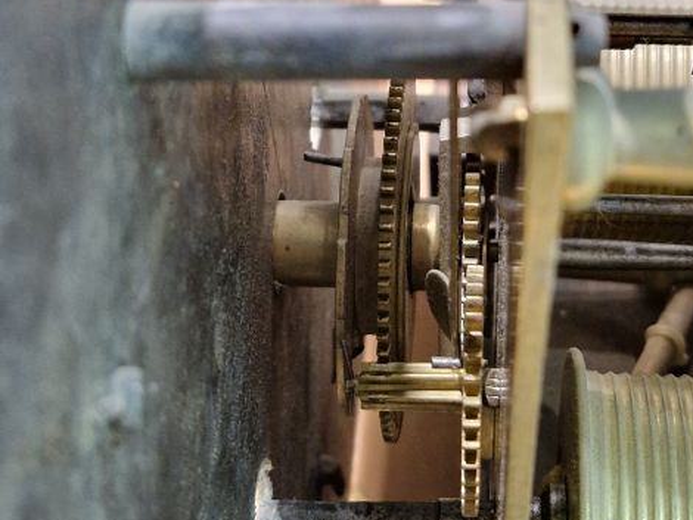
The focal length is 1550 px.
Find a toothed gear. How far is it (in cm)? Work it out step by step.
Pixel: (394, 239)
Edge pixels: (388, 439), (400, 80)
Apparent span = √((400 − 388)² + (439 − 80)²) = 359 px
Real span ≈ 5.4 cm
Depth = focal length × real span ÷ apparent span = 1550 × 5.4 ÷ 359 = 23.3 cm
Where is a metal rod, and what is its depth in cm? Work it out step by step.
Pixel: (332, 39)
Edge pixels: (124, 39), (602, 39)
Apparent span = 602 − 124 = 478 px
Real span ≈ 5.0 cm
Depth = focal length × real span ÷ apparent span = 1550 × 5.0 ÷ 478 = 16.2 cm
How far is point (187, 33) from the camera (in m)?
0.17
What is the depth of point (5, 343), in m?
0.15
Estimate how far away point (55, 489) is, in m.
0.16
